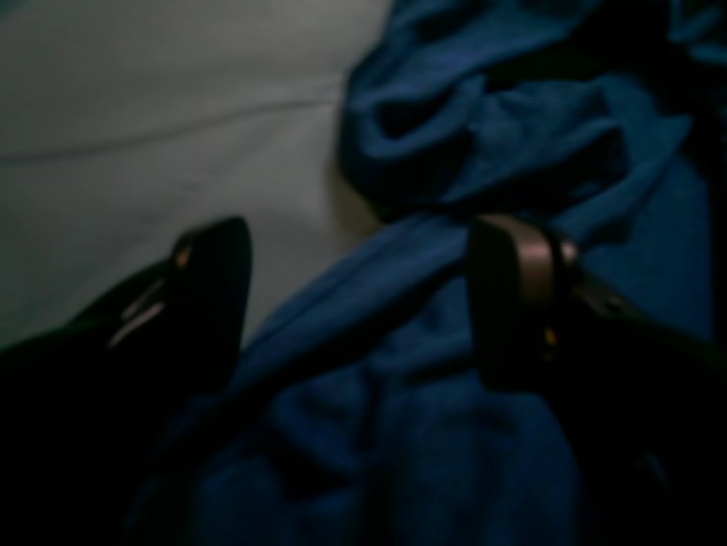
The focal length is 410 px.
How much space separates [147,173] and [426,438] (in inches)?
6.60

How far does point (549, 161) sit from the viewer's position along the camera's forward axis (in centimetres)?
17.7

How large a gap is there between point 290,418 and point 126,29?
8.11 inches

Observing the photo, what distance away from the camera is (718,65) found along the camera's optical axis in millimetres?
196

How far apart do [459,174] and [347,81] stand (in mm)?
74

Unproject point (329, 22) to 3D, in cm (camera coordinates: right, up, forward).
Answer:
(-1.7, 12.7, 21.0)

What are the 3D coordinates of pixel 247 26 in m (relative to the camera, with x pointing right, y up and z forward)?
(-0.059, 0.124, 0.210)

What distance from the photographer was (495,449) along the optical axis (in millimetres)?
158

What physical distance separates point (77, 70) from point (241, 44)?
81 mm

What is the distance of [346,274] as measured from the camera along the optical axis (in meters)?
0.174

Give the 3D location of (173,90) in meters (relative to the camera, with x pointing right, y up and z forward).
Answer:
(-0.091, 0.088, 0.201)

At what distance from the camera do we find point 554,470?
0.508 feet

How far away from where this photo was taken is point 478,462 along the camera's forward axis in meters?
0.157

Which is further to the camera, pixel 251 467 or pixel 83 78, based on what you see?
pixel 83 78

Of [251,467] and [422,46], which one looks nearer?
[251,467]

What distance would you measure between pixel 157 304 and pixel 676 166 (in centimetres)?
22.3

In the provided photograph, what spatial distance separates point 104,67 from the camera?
0.203m

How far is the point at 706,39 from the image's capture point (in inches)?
8.02

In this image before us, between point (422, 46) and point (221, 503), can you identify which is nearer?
point (221, 503)

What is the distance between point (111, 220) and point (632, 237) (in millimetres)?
232

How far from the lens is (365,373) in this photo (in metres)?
0.168
